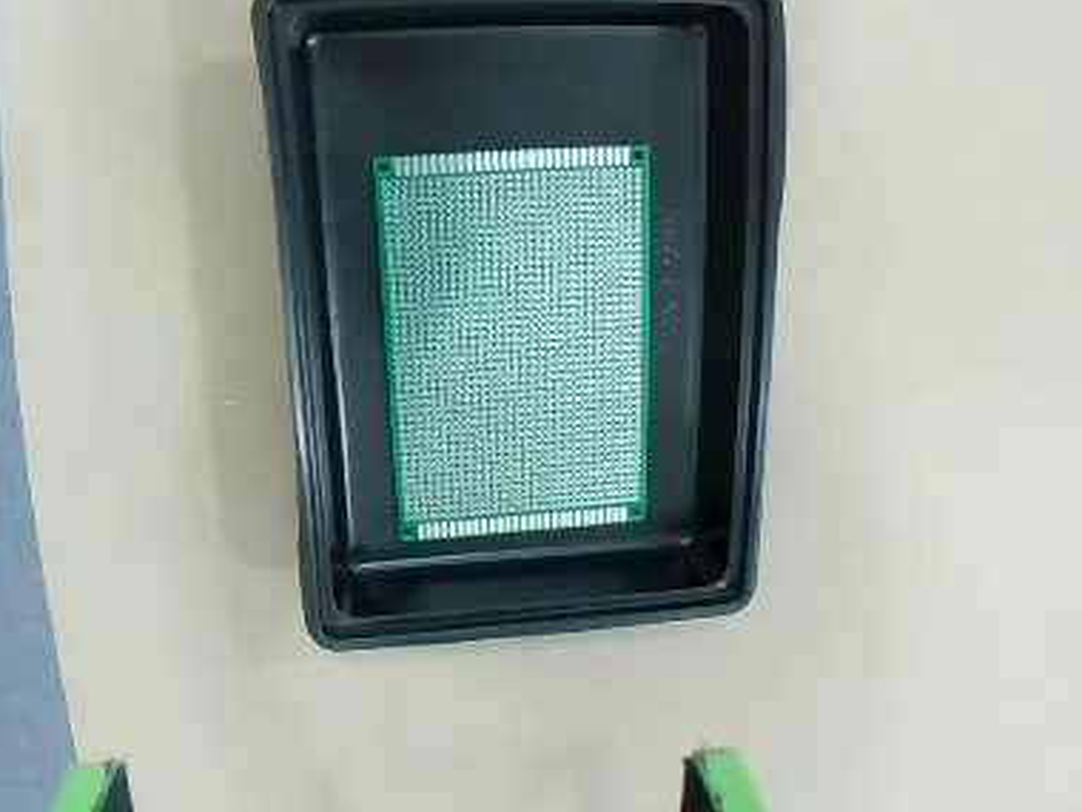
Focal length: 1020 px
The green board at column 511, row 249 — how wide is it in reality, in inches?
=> 3.1 inches
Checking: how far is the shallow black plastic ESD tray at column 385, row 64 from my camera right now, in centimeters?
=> 26.7 centimeters
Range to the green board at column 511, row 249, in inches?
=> 11.4 inches
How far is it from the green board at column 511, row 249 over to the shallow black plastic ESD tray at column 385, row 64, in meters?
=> 0.064 meters
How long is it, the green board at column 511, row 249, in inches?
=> 4.6 inches
